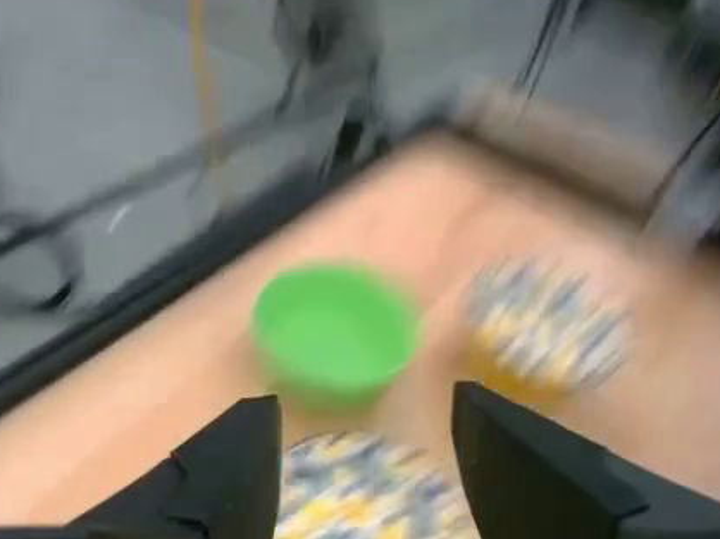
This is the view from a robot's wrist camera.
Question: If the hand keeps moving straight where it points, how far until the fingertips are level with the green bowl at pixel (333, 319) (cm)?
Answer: The green bowl at pixel (333, 319) is 33 cm ahead.

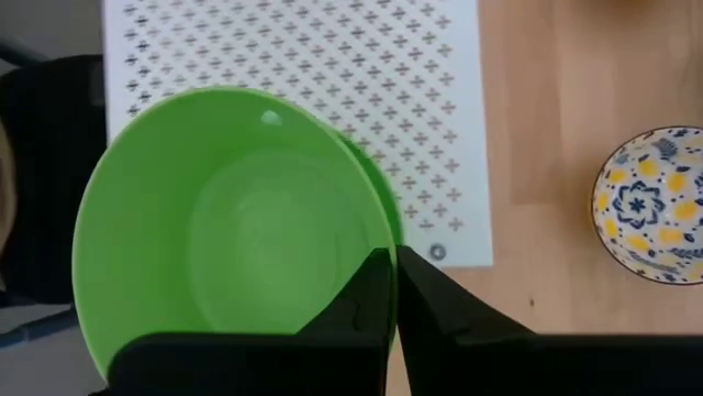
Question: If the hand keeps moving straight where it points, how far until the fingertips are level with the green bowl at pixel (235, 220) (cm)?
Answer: The green bowl at pixel (235, 220) is 4 cm ahead.

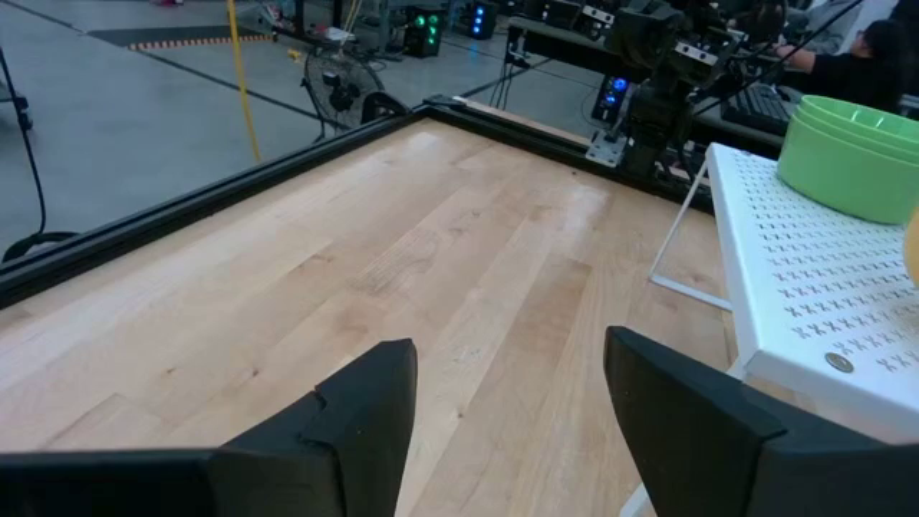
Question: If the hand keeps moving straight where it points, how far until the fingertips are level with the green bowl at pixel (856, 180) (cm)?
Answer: The green bowl at pixel (856, 180) is 24 cm ahead.

